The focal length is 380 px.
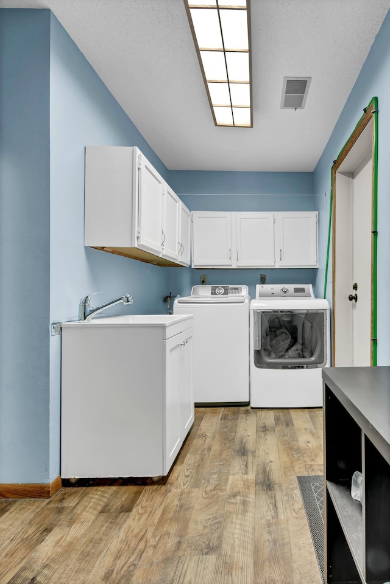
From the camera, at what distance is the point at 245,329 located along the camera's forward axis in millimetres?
3395

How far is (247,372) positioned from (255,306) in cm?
60

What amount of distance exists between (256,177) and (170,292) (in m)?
1.63

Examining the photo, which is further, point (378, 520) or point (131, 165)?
point (131, 165)

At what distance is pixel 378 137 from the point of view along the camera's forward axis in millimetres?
2070

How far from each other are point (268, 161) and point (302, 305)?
164 centimetres

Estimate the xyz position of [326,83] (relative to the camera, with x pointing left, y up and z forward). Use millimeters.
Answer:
(-870, 1387, 2537)

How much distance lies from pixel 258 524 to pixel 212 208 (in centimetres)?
337

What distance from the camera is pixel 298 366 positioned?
3.34m

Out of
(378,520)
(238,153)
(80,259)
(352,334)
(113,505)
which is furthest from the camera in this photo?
(238,153)

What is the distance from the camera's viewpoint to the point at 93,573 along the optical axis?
131 centimetres

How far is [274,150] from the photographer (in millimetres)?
3713

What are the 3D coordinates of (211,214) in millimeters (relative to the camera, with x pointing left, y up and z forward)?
(-178, 824, 4062)

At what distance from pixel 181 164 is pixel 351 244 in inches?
80.1

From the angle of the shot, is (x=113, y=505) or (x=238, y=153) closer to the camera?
(x=113, y=505)

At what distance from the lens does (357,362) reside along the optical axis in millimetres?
3045

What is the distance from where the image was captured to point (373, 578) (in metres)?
0.85

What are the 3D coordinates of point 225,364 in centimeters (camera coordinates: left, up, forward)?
(-27, -64, 339)

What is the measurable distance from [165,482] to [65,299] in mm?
1088

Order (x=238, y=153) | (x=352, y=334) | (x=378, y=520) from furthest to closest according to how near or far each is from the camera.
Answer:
(x=238, y=153), (x=352, y=334), (x=378, y=520)

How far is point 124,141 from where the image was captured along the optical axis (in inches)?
116

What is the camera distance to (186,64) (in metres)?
2.34
